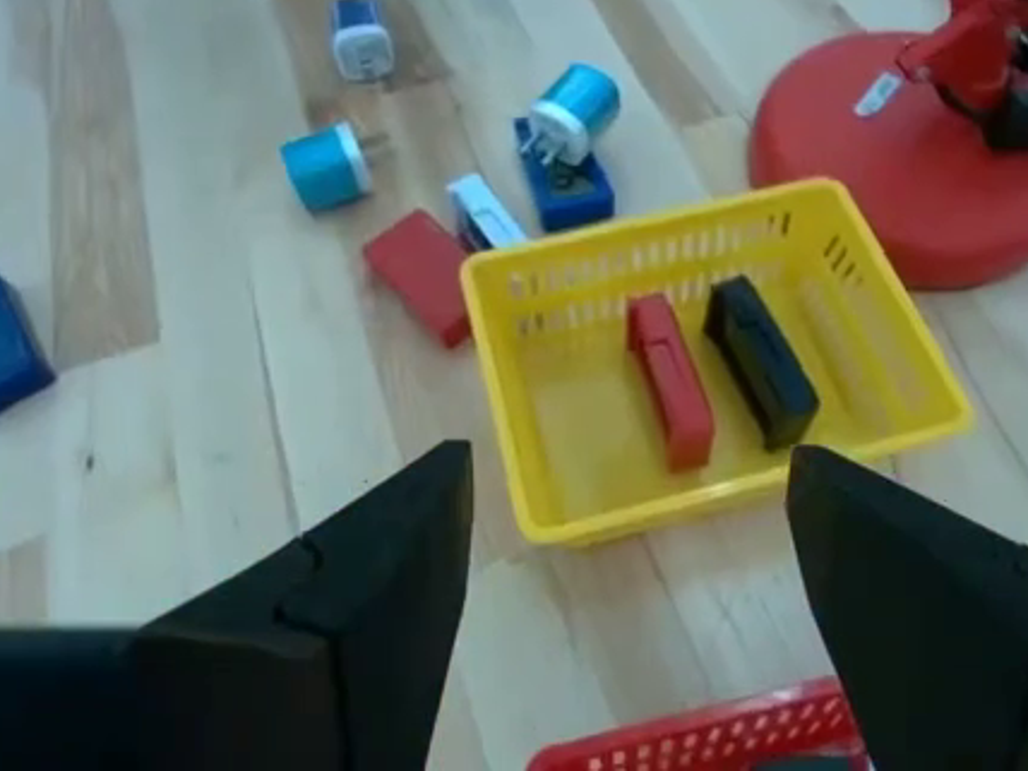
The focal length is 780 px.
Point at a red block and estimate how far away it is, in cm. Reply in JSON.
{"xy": [411, 253], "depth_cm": 34.7}
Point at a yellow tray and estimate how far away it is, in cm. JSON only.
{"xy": [786, 238], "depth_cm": 32.0}
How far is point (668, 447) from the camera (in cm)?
28.8
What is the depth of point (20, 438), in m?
0.32
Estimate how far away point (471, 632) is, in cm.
27.9
